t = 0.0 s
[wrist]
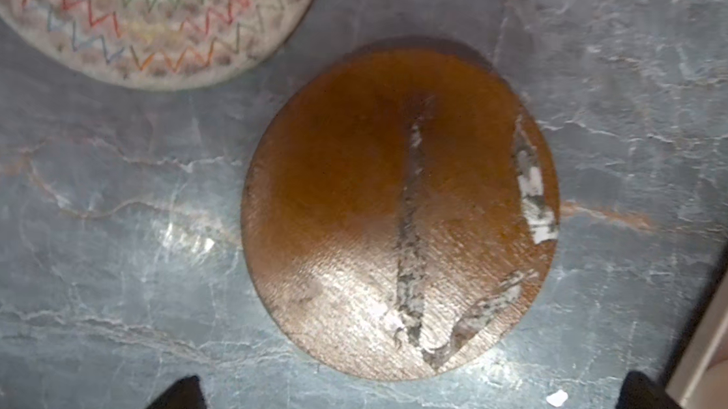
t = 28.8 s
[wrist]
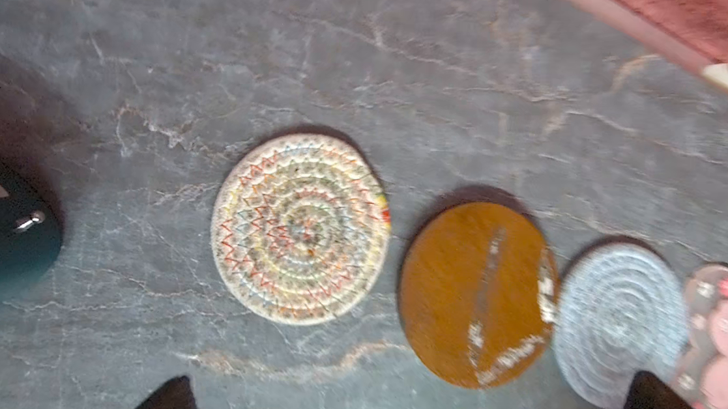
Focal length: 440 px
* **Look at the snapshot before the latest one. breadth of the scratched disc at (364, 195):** 109 millimetres
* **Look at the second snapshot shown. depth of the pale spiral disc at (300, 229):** 268 millimetres
